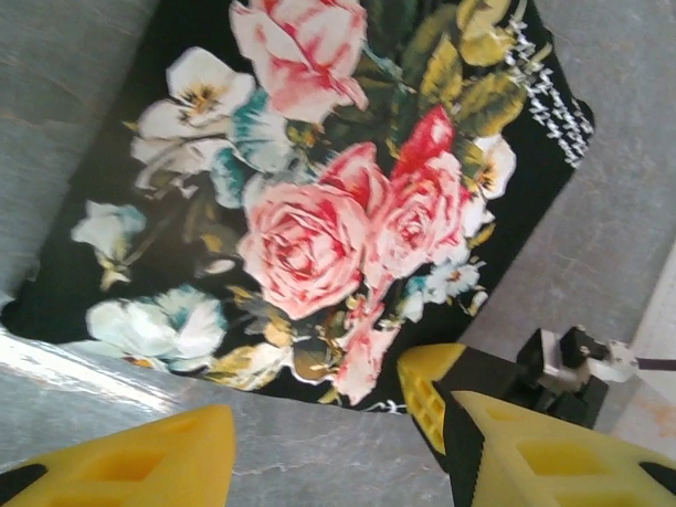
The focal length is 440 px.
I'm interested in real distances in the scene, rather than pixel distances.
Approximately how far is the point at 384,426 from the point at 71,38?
0.923 feet

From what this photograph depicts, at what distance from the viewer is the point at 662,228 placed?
1.565ft

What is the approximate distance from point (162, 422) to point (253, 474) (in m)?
0.195

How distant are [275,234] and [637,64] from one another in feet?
1.131

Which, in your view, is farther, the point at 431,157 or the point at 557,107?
the point at 557,107

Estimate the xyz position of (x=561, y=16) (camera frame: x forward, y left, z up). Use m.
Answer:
(0.278, -0.143, 0.152)

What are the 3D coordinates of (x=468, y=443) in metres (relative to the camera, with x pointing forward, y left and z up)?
(0.078, -0.023, -0.034)

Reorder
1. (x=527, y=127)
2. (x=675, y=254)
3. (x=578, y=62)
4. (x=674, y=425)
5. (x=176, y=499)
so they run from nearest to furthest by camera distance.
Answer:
(x=176, y=499) → (x=527, y=127) → (x=578, y=62) → (x=675, y=254) → (x=674, y=425)

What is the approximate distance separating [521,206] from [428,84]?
4.63 inches

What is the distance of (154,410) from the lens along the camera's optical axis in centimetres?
20.2

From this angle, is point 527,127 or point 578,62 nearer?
point 527,127

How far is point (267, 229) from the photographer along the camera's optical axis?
176mm

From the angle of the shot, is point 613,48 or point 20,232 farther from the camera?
point 613,48

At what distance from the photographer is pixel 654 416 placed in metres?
0.647

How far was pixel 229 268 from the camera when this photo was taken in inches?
6.84

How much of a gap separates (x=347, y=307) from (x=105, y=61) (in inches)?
5.62

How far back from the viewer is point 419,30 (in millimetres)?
177

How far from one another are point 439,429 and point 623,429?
58.7 cm

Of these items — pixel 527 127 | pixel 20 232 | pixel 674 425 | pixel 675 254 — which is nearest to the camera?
pixel 20 232

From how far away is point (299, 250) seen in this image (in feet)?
0.608

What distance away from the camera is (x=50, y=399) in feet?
0.571

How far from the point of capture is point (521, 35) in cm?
19.8

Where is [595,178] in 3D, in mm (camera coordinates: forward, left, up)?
(365, -216, 63)
